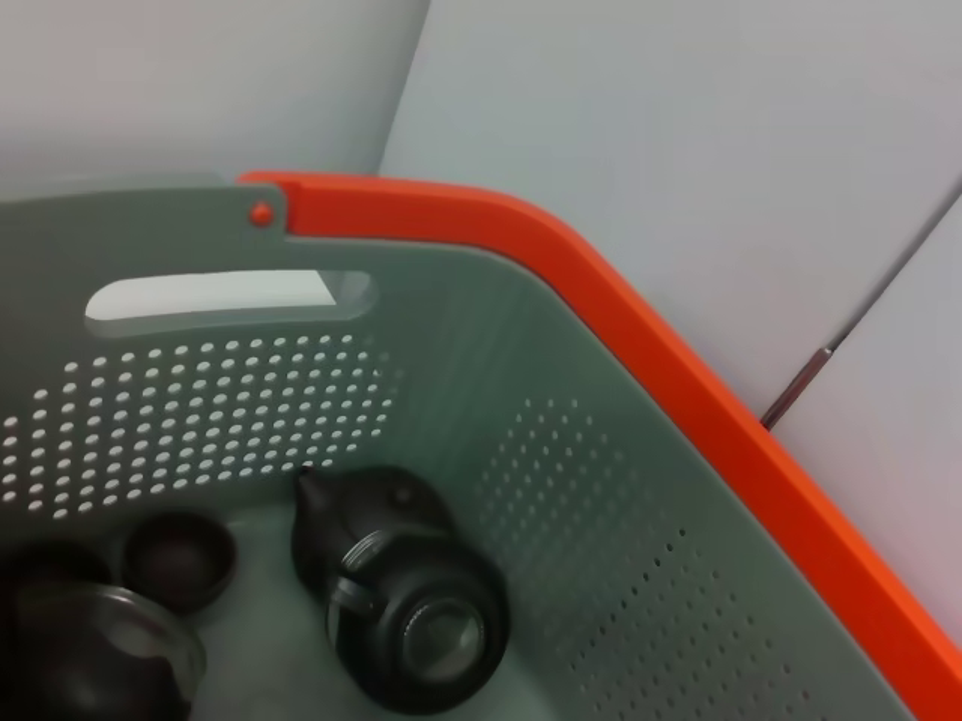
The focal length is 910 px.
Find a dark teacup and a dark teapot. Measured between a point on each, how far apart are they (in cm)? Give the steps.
Dark teacup: pixel (176, 559), depth ≈ 39.9 cm
Dark teapot: pixel (397, 609), depth ≈ 37.5 cm
Gap in the image plane ≈ 10.0 cm
Depth gap = 39.9 - 37.5 = 2.4 cm
Straight-line distance = √(gap in the image plane² + depth gap²) = √(10.0² + 2.4²) = 10.3 cm
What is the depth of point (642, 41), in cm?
42.0
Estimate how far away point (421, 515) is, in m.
0.416
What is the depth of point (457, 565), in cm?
38.6
